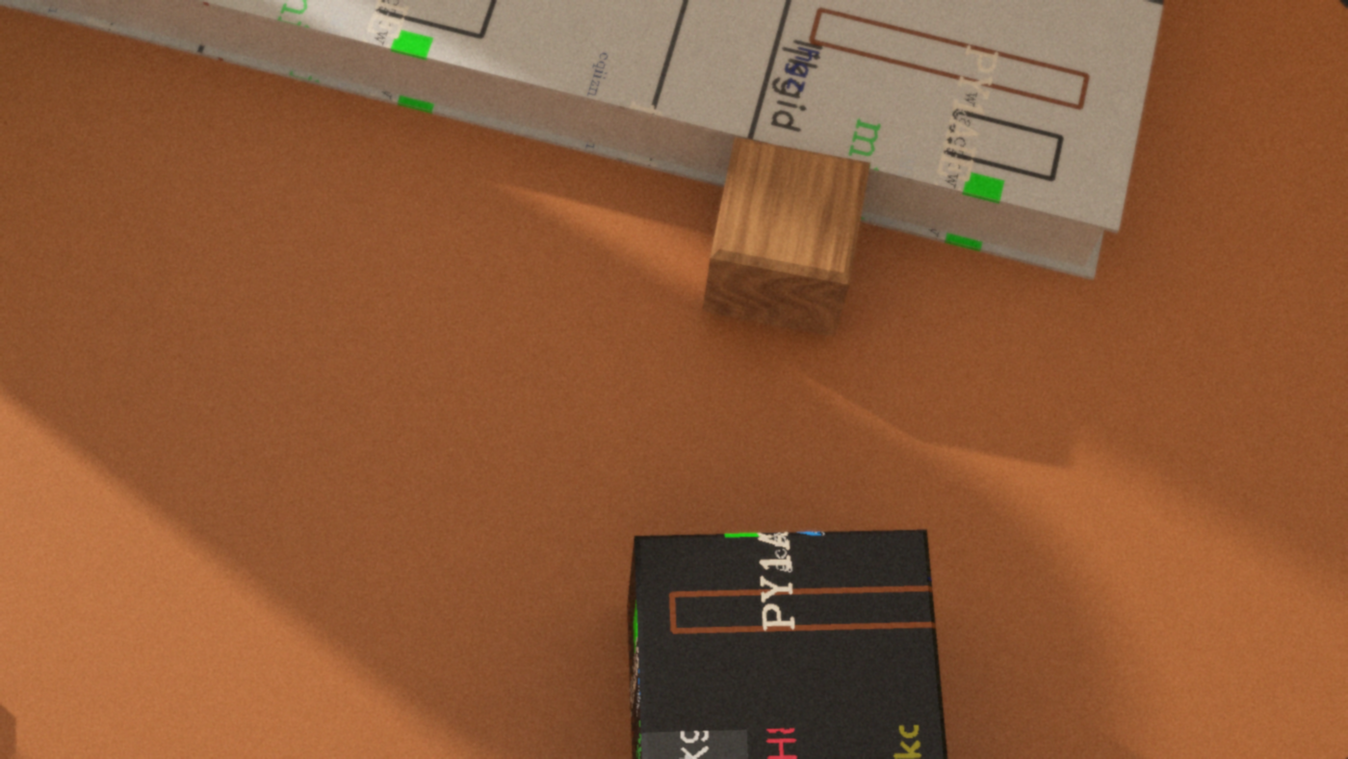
Estimate the real-world distance between the spot at (833,93) and the block at pixel (786,236). Give it in m. They're about 0.031m apart.
Checking: how far is the block at pixel (786,236) from my camera right now? Give it in m. Its depth is about 0.351m.
Of the spot at (794,386) and the spot at (703,730), which sits deeper in the scene? The spot at (794,386), I'd say.
Which lies at the greater depth: the spot at (833,93) or the spot at (869,570)? That's the spot at (833,93).
From the camera, how far is the spot at (221,649)? Give it in m. About 0.343m.
Work out whether the spot at (849,553) or the spot at (1083,120) is the more distant one. I'd go with the spot at (1083,120).
The spot at (221,649) to the spot at (849,553), how far? Give it in m. ~0.101m
